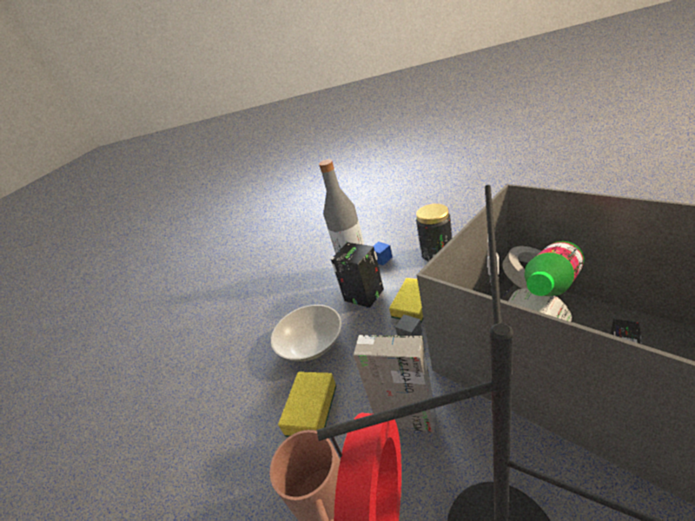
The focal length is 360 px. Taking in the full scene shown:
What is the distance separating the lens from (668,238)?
0.550 metres

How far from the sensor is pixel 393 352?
477 mm

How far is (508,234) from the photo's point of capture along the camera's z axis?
735 mm

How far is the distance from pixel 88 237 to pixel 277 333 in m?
1.358

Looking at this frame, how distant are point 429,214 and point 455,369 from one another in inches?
14.85

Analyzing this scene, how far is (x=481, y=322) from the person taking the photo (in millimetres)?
491

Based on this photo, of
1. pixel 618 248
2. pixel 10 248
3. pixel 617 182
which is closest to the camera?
pixel 618 248

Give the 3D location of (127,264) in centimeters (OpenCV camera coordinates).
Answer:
(-79.2, 1.4, 131.1)

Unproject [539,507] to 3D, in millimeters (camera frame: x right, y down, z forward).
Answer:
(234, 300, 443)

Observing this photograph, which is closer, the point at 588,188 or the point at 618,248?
the point at 618,248

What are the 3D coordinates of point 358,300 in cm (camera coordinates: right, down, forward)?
(2.5, 9.2, 82.7)

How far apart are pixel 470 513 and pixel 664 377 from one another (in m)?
0.272

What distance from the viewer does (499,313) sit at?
0.914 feet

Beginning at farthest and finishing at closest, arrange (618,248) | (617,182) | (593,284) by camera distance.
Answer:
(617,182)
(593,284)
(618,248)

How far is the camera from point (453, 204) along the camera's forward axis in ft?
3.630

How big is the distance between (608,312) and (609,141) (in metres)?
0.820

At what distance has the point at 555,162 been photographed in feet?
3.832

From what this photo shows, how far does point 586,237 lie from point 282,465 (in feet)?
2.004

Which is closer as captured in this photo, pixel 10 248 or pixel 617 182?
pixel 617 182

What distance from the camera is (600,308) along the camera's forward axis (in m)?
0.669

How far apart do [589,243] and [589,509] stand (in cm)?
40.5

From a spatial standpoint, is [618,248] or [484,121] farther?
[484,121]

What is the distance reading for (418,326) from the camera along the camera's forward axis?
70.7 centimetres
